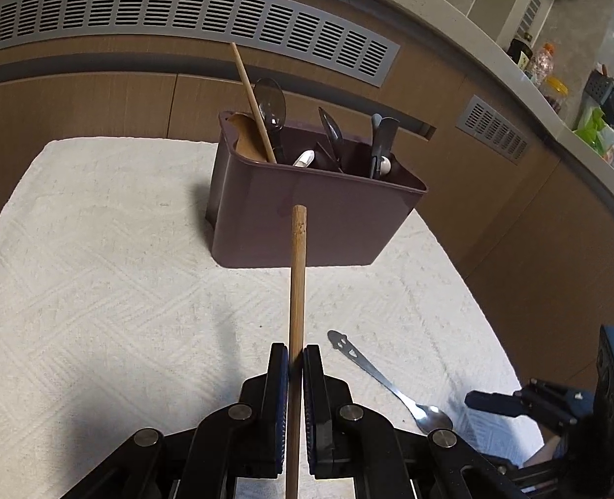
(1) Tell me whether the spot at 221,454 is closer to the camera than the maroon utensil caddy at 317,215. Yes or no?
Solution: yes
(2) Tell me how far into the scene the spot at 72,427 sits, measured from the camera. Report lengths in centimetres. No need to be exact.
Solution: It's 12cm away.
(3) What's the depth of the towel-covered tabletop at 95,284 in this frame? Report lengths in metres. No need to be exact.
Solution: Looks like 0.19m.
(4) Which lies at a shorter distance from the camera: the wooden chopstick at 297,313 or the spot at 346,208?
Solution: Going with the wooden chopstick at 297,313.
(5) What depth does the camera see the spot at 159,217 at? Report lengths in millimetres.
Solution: About 265mm.
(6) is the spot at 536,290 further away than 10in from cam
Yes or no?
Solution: yes
